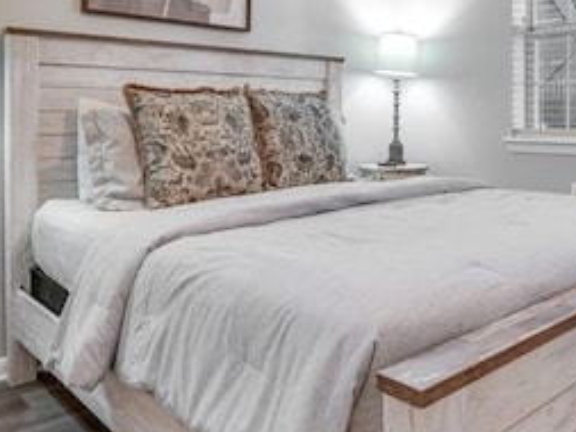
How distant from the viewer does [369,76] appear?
13.0ft

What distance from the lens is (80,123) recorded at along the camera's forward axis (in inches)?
106

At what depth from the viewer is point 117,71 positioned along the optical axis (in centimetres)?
298

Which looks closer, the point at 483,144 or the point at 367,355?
the point at 367,355

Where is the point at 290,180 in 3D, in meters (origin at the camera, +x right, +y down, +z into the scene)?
(0.03, -0.17, 2.80)

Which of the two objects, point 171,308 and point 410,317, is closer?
point 410,317

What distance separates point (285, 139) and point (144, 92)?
0.62 meters

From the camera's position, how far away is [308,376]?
44.6 inches

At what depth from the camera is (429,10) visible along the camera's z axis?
3.78 meters

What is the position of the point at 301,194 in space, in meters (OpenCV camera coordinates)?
(0.06, -0.09, 2.31)

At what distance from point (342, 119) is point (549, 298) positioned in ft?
8.47

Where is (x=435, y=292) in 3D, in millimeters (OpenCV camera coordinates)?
(287, 143, 1177)

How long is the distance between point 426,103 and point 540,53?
889 millimetres

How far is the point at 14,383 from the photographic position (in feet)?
9.48

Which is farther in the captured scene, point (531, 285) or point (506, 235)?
point (506, 235)

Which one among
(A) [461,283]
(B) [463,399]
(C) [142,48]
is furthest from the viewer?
(C) [142,48]

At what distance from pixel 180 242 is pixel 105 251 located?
25 centimetres

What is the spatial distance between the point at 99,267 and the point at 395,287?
1000 mm

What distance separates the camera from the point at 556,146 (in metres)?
3.06

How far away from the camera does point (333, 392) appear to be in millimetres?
1088

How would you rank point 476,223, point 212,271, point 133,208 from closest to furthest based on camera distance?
point 212,271, point 476,223, point 133,208

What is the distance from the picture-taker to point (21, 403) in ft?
8.84

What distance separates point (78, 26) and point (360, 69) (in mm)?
1695
